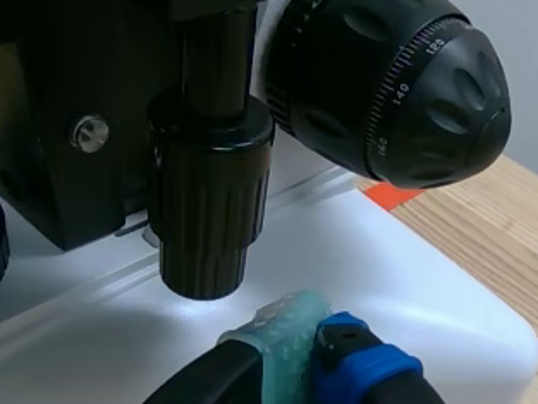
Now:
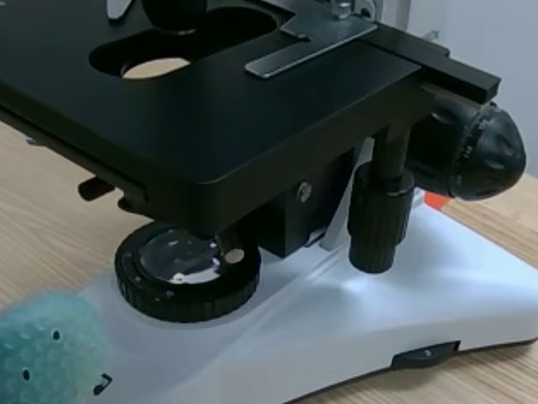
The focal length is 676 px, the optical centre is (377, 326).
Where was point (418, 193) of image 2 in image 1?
[338, 171]
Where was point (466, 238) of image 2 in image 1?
[413, 250]
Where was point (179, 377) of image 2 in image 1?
out of view
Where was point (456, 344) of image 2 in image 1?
out of view
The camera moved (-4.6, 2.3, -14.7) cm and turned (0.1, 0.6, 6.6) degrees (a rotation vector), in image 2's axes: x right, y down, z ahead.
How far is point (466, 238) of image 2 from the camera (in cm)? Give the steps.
In image 1: (413, 250)
Lens distortion: small
With the camera's turn undone = (413, 250) rotated by (-0.1, -0.6, -6.6) degrees = (397, 248)
Disparity in x = 397 − 466 = -69 px
Pixels from centre = 397 − 377 = 20 px
Depth = (focal length × move right − pixels from centre × move ahead) / disparity = (676 × (-4.6) − 20 × (-14.7)) / (-69) = (-3109.6 − (-294)) / (-69) = -2815.6 / (-69) = 40.8 cm
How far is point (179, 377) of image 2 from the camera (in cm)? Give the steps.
In image 1: out of view, so can't triangulate
Estimated depth ≈ 28.5 cm
